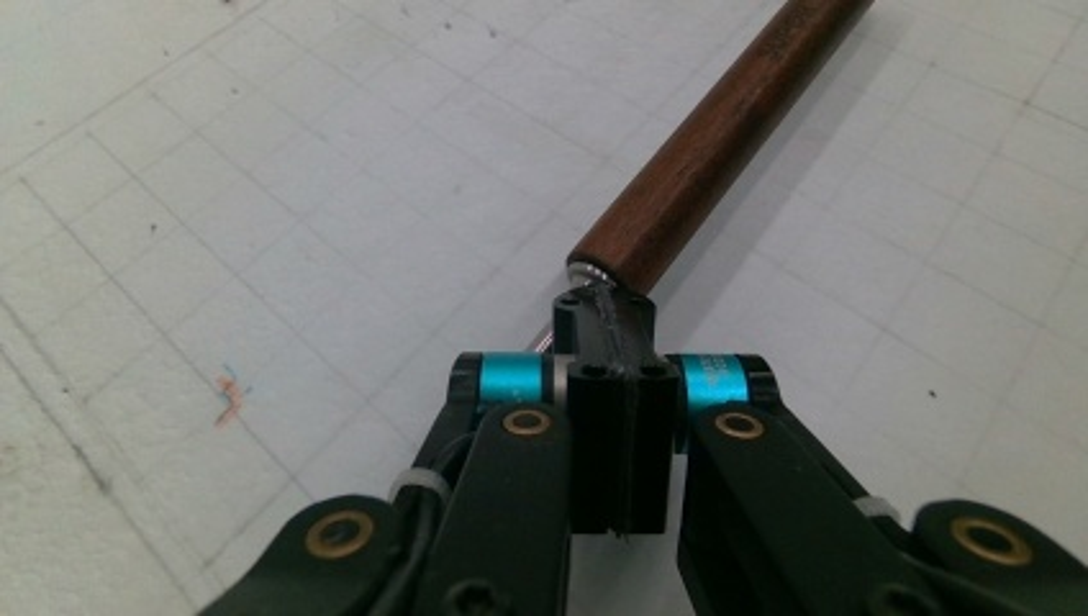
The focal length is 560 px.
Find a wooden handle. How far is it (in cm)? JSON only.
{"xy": [640, 234], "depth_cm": 10.4}
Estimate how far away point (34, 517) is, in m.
0.11
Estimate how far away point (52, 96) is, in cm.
16.2
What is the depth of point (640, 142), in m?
0.14
